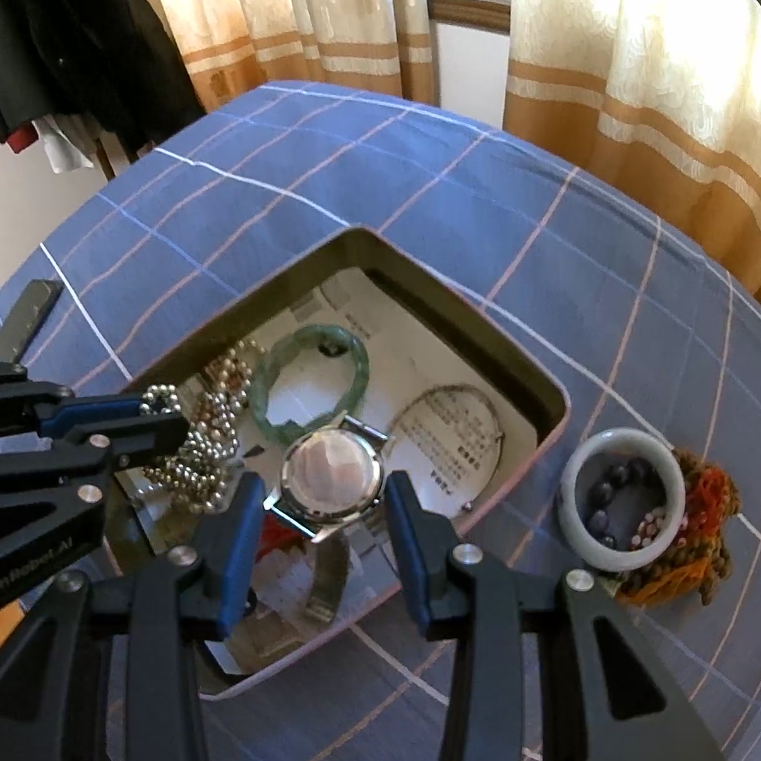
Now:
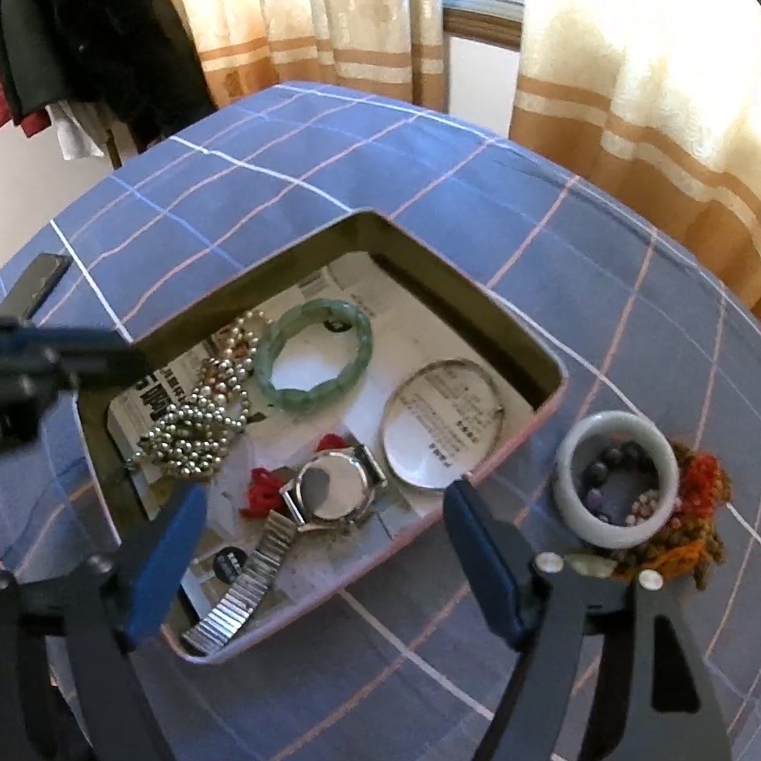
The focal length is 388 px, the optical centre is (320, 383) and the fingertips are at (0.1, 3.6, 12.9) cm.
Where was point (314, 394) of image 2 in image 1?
[311, 428]
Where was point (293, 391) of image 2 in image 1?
[290, 425]
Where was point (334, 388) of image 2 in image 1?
[331, 420]
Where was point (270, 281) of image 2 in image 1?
[262, 308]
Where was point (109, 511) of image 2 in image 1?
[113, 554]
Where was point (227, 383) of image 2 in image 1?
[222, 419]
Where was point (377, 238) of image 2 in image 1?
[370, 253]
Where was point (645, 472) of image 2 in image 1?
[651, 488]
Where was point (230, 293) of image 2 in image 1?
[222, 324]
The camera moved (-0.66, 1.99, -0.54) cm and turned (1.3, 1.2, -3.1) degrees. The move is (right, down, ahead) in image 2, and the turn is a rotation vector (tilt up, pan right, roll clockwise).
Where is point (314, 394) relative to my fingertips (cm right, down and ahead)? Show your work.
In image 1: (311, 428)
Lens distortion: small
With the camera's turn undone = (311, 428) rotated by (-1.3, -1.2, 3.1) degrees = (300, 436)
Parallax in y = 436 − 394 = 42 px
Pixels from centre = 436 − 383 = 53 px
Depth = (focal length × move down − pixels from centre × move ahead) / parallax = (388 × 1.99 − 53 × (-0.54)) / 42 = (772.12 − (-28.62)) / 42 = 800.74 / 42 = 19.1 cm
Right of the camera = (x − centre x) × depth / focal length = (314 − 320) × 19.1 / 388 = -0.3 cm
Down from the camera = (y − centre y) × depth / focal length = (394 − 383) × 19.1 / 388 = 0.5 cm
Offset = (right, down, depth) − fingertips = (-0.3, 0.5, 19.1) − (0.1, 3.6, 12.9) = (-0.4, -3.1, 6.2) cm
If I closed now, would that point be between the fingertips? no
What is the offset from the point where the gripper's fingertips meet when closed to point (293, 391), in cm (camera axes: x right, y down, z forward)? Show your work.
In image 1: (290, 425)
Lens distortion: small
With the camera's turn undone = (290, 425) rotated by (-1.3, -1.2, 3.1) degrees = (279, 432)
Parallax in y = 432 − 391 = 41 px
Pixels from centre = 432 − 383 = 49 px
Depth = (focal length × move down − pixels from centre × move ahead) / parallax = (388 × 1.99 − 49 × (-0.54)) / 41 = (772.12 − (-26.46)) / 41 = 798.58 / 41 = 19.5 cm
Right of the camera = (x − centre x) × depth / focal length = (293 − 320) × 19.5 / 388 = -1.4 cm
Down from the camera = (y − centre y) × depth / focal length = (391 − 383) × 19.5 / 388 = 0.4 cm
Offset = (right, down, depth) − fingertips = (-1.4, 0.4, 19.5) − (0.1, 3.6, 12.9) = (-1.5, -3.2, 6.6) cm
If I closed now, would that point be between the fingertips? no
